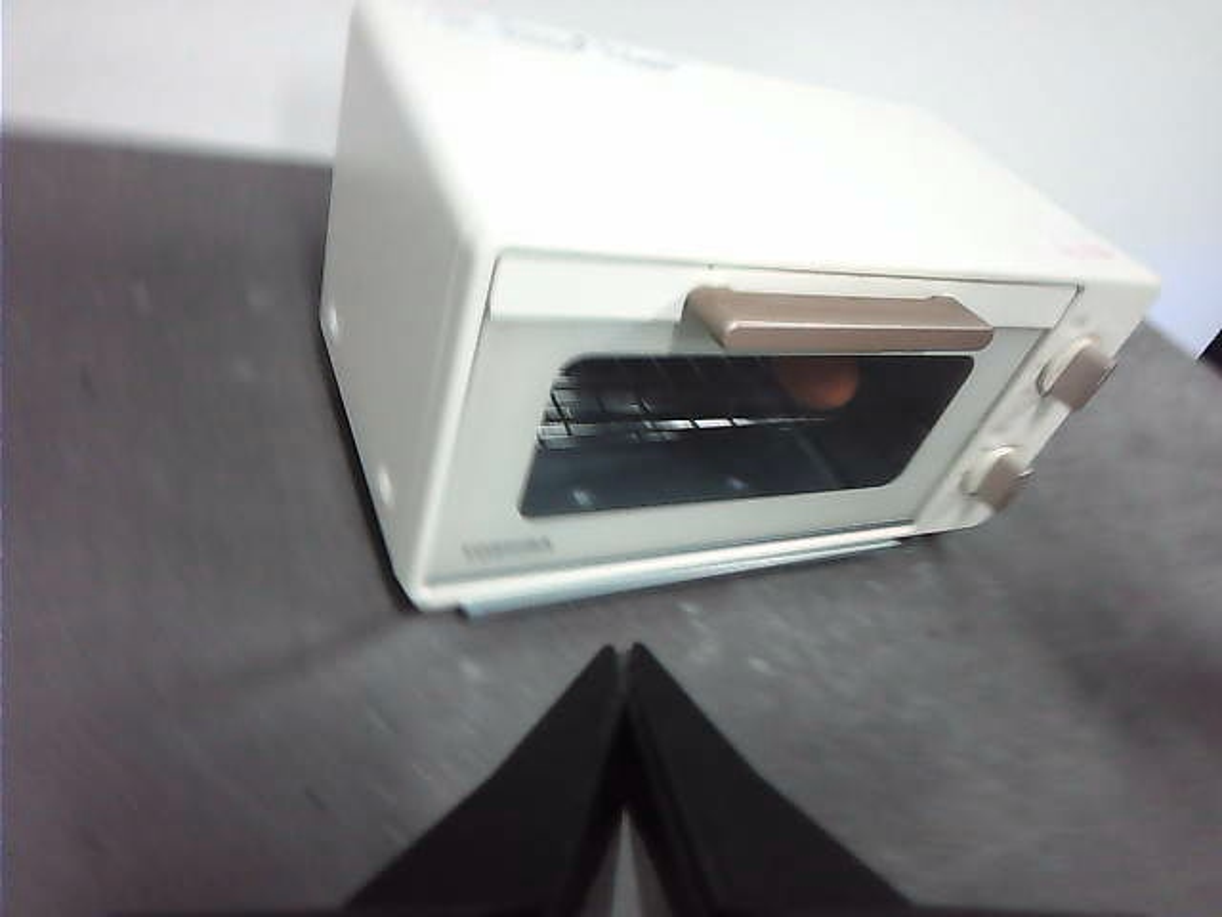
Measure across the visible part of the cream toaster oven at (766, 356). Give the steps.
Real span ≈ 40.2 cm
Endpoints: (323, 293), (1083, 401)
Span in pixels = sqrt((1083 - 323)^2 + (401 - 293)^2) = 768 px
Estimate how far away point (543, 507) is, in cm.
36.7
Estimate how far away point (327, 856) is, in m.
0.31
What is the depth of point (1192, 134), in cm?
95.7
